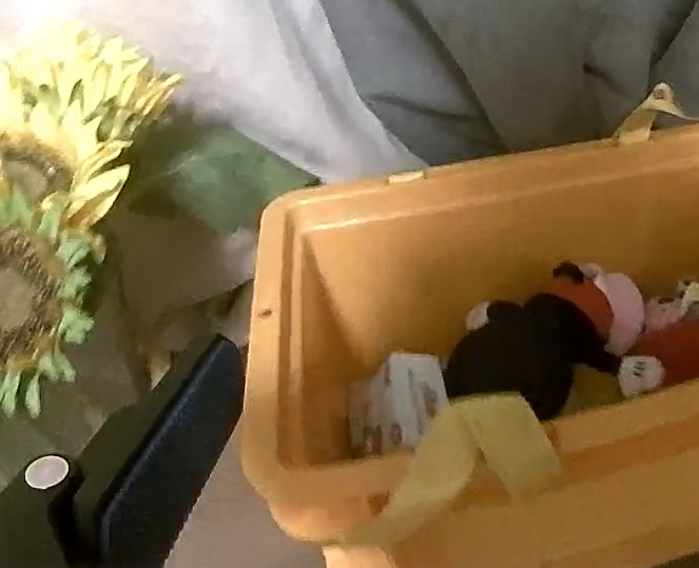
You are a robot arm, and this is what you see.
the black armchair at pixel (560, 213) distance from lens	No black armchair in view.
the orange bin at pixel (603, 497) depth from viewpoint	25.1 centimetres.
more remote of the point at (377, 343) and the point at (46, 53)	The point at (377, 343).
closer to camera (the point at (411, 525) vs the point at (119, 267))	The point at (411, 525).
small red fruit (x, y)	Not in the image.
